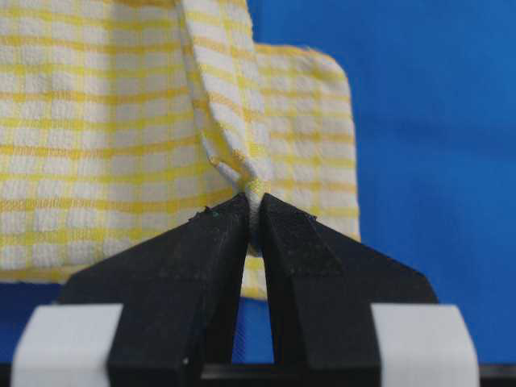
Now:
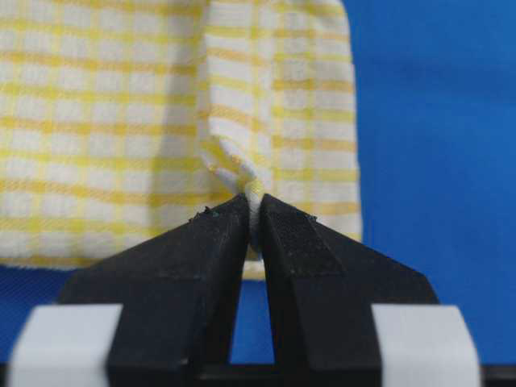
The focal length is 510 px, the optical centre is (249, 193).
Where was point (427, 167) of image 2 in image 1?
[416, 207]
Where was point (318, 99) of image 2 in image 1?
[324, 149]
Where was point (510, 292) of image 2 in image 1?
[488, 315]
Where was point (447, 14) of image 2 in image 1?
[433, 79]
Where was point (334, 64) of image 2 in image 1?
[338, 121]
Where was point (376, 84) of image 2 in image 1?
[373, 137]
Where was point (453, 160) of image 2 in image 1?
[438, 202]
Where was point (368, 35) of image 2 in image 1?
[366, 96]
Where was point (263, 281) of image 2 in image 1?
hidden
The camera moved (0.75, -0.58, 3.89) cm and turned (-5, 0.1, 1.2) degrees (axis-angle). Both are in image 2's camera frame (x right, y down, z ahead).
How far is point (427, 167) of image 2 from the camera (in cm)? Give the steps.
In image 1: (416, 207)
Lens distortion: small
Corrected for the turn = (416, 207) rotated by (5, -0.1, -1.2) degrees = (415, 159)
Parallax in x = 415 - 427 = -12 px
Pixels from centre = 415 - 249 = 166 px
Depth = (focal length * move right - pixels from centre * move ahead) / parallax = (510 * 0.75 - 166 * 3.89) / (-12) = (382.5 - 645.74) / (-12) = -263.24 / (-12) = 21.9 cm
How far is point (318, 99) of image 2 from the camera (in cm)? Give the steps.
In image 1: (324, 149)
Lens distortion: small
Corrected for the turn = (324, 149) rotated by (5, -0.1, -1.2) degrees = (323, 102)
Parallax in x = 323 - 318 = 5 px, too small to triangulate
Estimated depth: about 20.9 cm
